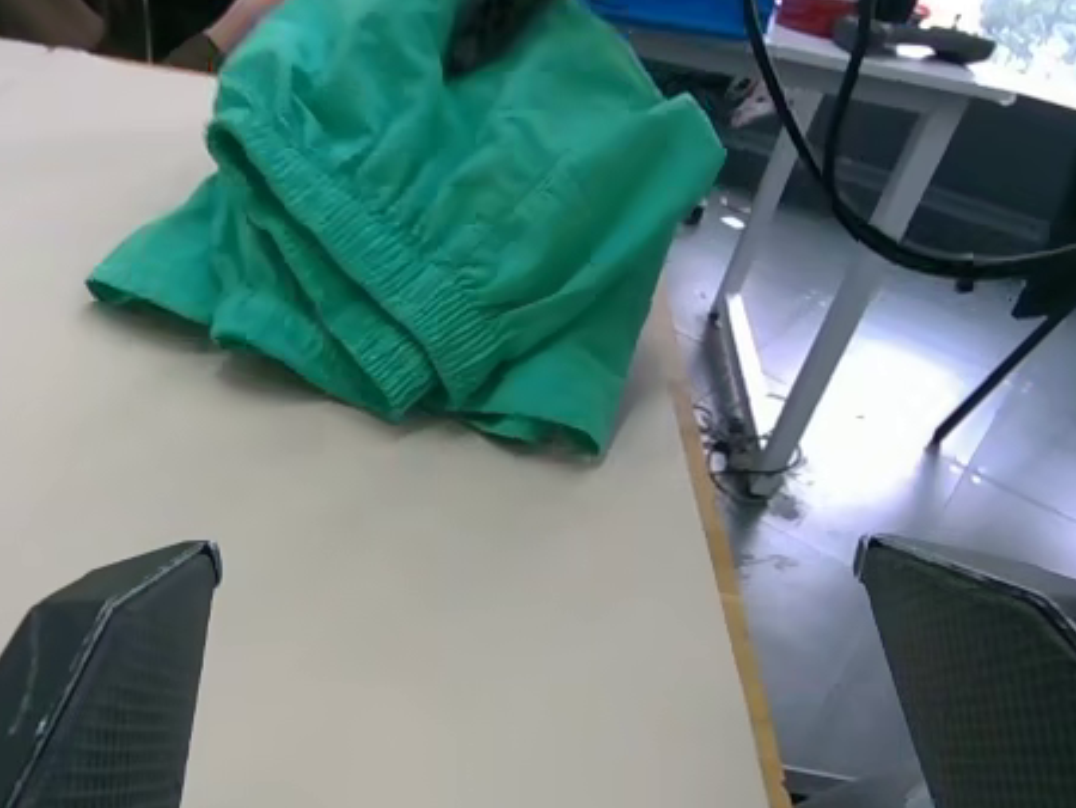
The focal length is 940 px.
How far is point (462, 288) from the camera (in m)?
0.354
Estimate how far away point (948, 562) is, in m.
0.087
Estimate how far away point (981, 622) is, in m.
0.080
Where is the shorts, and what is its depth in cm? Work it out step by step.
Location: (441, 182)
Opposite edges: (219, 97), (656, 279)
Span in the image = √((656 - 219)² + (279 - 97)²) = 473 px
Actual span ≈ 18.4 cm
Distance from the camera = focal length · actual span / span in the image = 940 · 18.4 / 473 = 36.6 cm
